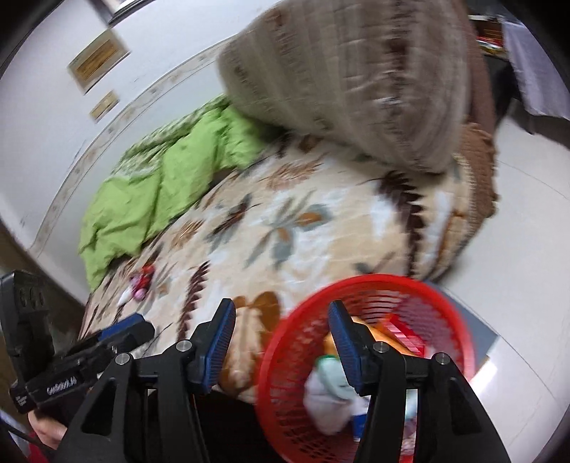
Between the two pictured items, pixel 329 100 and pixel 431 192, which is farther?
pixel 329 100

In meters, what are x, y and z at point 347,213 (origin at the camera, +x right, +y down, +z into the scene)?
(0.096, -0.046, 0.305)

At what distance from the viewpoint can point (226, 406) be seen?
0.22 metres

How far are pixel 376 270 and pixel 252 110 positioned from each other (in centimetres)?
64.4

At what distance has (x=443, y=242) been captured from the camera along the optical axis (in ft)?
0.93

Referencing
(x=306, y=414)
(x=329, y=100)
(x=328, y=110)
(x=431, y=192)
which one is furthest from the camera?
(x=328, y=110)

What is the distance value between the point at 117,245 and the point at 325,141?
81.9cm

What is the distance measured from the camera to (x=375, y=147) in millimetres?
297

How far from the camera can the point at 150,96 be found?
29.57 inches

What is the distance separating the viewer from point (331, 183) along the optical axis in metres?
0.38

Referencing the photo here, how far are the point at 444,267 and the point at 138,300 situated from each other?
72.0 centimetres

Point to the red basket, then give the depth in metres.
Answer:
(356, 289), 0.222 metres

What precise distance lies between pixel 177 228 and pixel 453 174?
29.67 inches

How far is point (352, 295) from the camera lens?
0.23 meters

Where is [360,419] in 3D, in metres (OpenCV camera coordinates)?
(0.095, 0.206, 0.187)

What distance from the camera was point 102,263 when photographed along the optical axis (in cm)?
70.5

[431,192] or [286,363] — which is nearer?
[286,363]

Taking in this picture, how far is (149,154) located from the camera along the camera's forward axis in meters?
0.75
